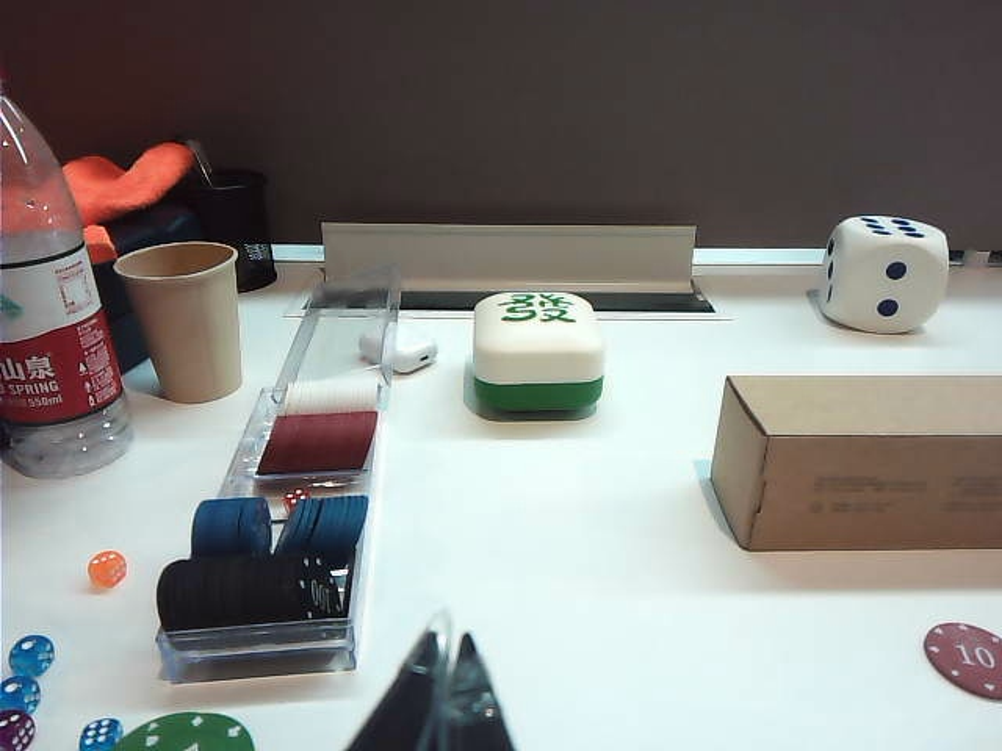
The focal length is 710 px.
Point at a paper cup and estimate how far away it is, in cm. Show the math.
Location: (179, 321)
Endpoints: (174, 243), (190, 405)
Span in pixels = √((190 − 174)² + (405 − 243)²) = 163 px
Actual span ≈ 11.1 cm
Distance = focal length × actual span ÷ span in pixels = 710 × 11.1 ÷ 163 = 48.3 cm
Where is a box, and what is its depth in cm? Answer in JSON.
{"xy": [868, 462], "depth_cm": 33.8}
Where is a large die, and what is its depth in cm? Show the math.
Location: (885, 271)
Endpoints: (871, 332), (899, 218)
Span in pixels = √((899 − 871)² + (332 − 218)²) = 117 px
Actual span ≈ 10.3 cm
Distance = focal length × actual span ÷ span in pixels = 710 × 10.3 ÷ 117 = 62.5 cm
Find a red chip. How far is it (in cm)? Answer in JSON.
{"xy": [966, 657], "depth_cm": 29.9}
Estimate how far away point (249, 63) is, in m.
0.661
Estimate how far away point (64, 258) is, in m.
0.369
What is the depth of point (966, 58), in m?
0.662
